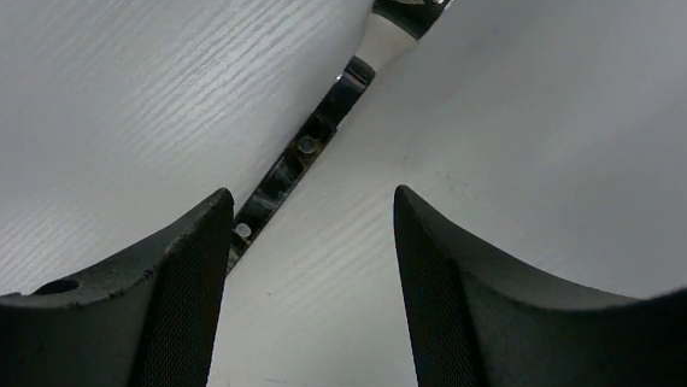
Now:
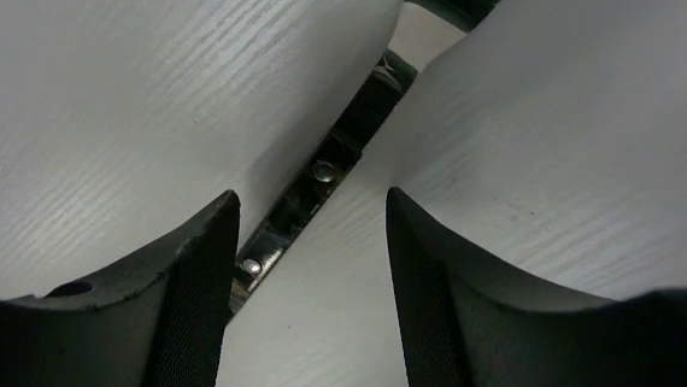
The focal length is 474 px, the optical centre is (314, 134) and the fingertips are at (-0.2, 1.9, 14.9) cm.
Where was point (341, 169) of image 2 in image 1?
[321, 142]
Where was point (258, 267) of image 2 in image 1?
[249, 231]
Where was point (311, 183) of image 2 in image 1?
[297, 155]
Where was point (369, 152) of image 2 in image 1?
[341, 133]
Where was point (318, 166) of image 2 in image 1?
[303, 141]
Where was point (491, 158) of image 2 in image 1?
[432, 138]
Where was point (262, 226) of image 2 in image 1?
[254, 193]
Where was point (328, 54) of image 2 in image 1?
[312, 56]
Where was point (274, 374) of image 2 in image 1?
[252, 340]
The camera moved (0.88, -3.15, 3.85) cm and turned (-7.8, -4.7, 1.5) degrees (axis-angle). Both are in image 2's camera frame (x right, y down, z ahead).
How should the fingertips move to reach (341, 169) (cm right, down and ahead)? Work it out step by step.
In image 1: (321, 142)
Lens distortion: small
Without the rotation = (321, 142) rotated by (7.8, 4.7, -1.5) degrees = (360, 76)
Disparity in y = 76 - 169 = -93 px
Pixels from centre = 76 - 134 = -58 px
Depth = (focal length × move down - pixels from centre × move ahead) / disparity = (474 × (-3.15) - (-58) × 3.85) / (-93) = (-1493.1 - (-223.3)) / (-93) = -1269.8 / (-93) = 13.7 cm
Right of the camera = (x - centre x) × depth / focal length = (341 - 314) × 13.7 / 474 = 0.8 cm
Down from the camera = (y - centre y) × depth / focal length = (169 - 134) × 13.7 / 474 = 1.0 cm
From the fingertips = (right, down, depth) - fingertips = (0.8, 1.0, 13.7) - (-0.2, 1.9, 14.9) = (1.0, -0.9, -1.2) cm
Would closing now pinch that exact spot? maybe
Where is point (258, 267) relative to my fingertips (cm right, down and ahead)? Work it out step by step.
In image 1: (249, 231)
Lens distortion: small
Without the rotation = (249, 231) rotated by (7.8, 4.7, -1.5) degrees = (291, 166)
Disparity in y = 166 - 267 = -101 px
Pixels from centre = 166 - 134 = 32 px
Depth = (focal length × move down - pixels from centre × move ahead) / disparity = (474 × (-3.15) - 32 × 3.85) / (-101) = (-1493.1 - 123.2) / (-101) = -1616.3 / (-101) = 16.0 cm
Right of the camera = (x - centre x) × depth / focal length = (258 - 314) × 16.0 / 474 = -1.9 cm
Down from the camera = (y - centre y) × depth / focal length = (267 - 134) × 16.0 / 474 = 4.5 cm
From the fingertips = (right, down, depth) - fingertips = (-1.9, 4.5, 16.0) - (-0.2, 1.9, 14.9) = (-1.7, 2.6, 1.1) cm
Would closing now pinch that exact spot? no
